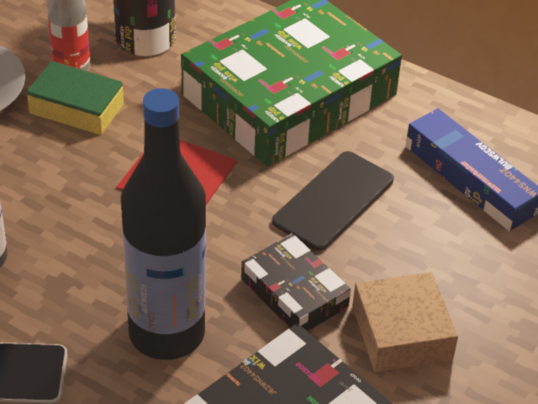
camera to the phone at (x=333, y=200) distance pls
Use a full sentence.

In this image, the depth of the phone at (x=333, y=200) is roughly 1.44 meters.

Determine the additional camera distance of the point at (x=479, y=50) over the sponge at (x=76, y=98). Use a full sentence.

From the camera, the point at (x=479, y=50) is more distant than the sponge at (x=76, y=98) by 1.62 meters.

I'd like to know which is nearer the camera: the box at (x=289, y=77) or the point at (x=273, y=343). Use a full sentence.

Of the box at (x=289, y=77) and the point at (x=273, y=343), the shallower in depth is the point at (x=273, y=343).

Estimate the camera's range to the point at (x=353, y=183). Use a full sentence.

Along the camera's viewing axis, the point at (x=353, y=183) is 1.46 meters out.

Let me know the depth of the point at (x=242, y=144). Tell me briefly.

The point at (x=242, y=144) is at a depth of 1.50 meters.

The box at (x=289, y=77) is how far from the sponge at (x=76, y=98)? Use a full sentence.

Measured in 3D, the distance from the sponge at (x=76, y=98) to the box at (x=289, y=77) is 0.24 meters.

